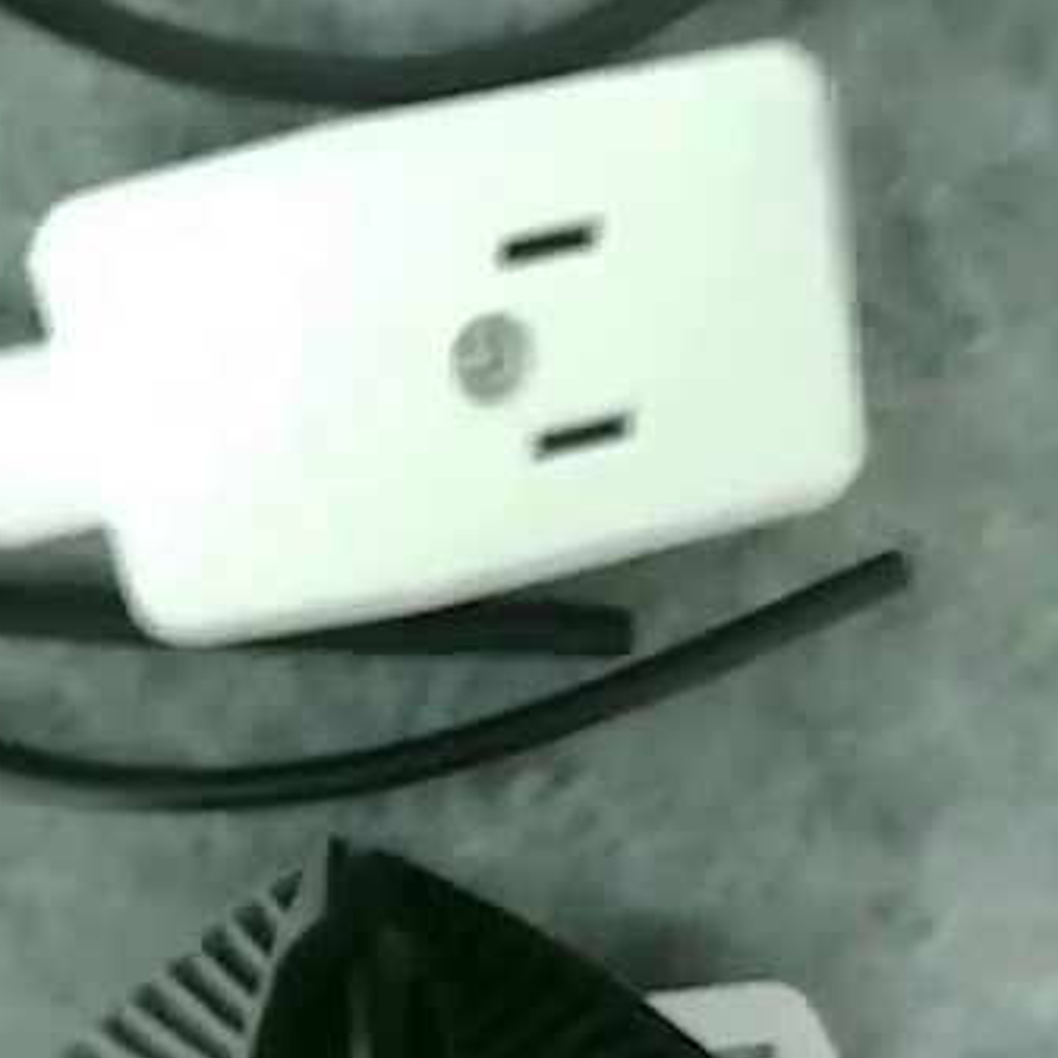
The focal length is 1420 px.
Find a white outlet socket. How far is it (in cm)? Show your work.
Location: (442, 341)
Endpoints: (360, 121), (453, 603)
Apparent size = sqrt((453 - 360)^2 + (603 - 121)^2) = 491 px
True size ≈ 2.9 cm
Depth = focal length * true size / apparent size = 1420 * 2.9 / 491 = 8.4 cm
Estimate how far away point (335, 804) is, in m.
0.116
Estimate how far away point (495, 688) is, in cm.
11.6
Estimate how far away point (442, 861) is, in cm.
12.0
